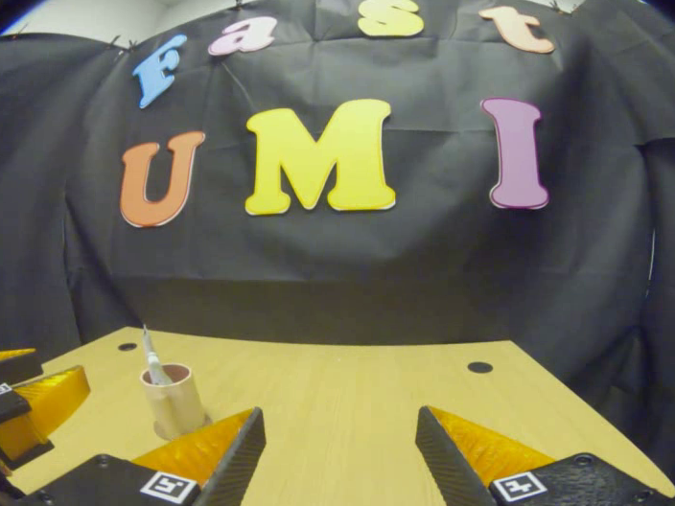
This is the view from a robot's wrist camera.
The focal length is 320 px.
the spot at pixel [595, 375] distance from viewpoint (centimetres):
55
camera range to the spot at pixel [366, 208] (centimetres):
65
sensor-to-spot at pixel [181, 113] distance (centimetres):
73
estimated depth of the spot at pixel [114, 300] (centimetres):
74
